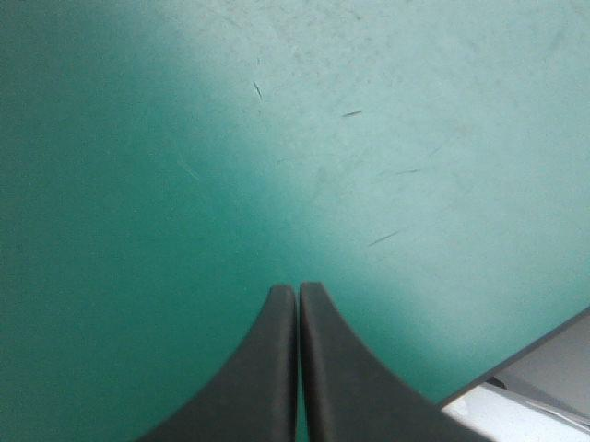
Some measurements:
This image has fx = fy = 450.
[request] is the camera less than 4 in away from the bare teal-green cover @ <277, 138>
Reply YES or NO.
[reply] NO.
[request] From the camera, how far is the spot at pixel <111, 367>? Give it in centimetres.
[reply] 21.5 cm.
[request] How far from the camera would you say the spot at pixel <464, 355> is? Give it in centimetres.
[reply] 18.9 cm.
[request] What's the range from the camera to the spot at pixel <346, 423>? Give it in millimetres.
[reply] 61 mm.
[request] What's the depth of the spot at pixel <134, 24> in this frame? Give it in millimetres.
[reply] 252 mm.
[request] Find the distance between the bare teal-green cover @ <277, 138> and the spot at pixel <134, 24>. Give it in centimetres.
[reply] 10.8 cm.
